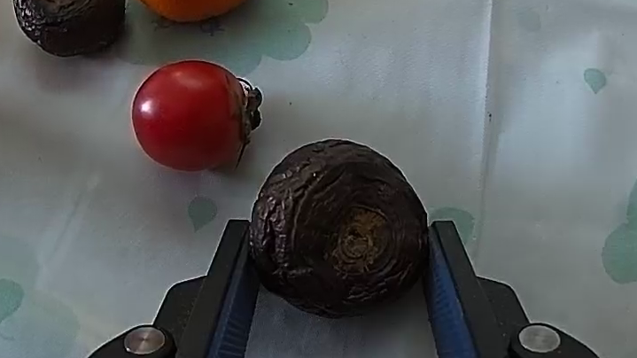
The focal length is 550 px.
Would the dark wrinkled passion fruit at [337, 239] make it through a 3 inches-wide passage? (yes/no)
Yes.
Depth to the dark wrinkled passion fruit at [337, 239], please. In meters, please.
0.106 meters.
